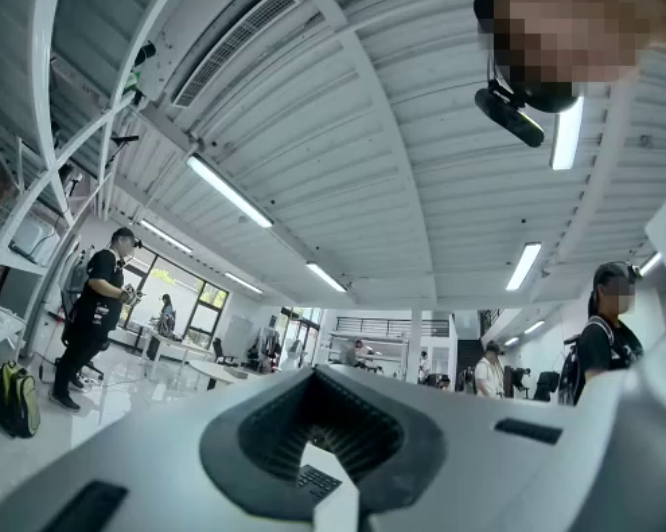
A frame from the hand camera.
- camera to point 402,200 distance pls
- 2.29 m
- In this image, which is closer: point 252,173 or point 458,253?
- point 252,173
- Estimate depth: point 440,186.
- 2.01 m
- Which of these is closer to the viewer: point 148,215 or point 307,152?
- point 307,152
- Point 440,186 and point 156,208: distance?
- 4.45 m
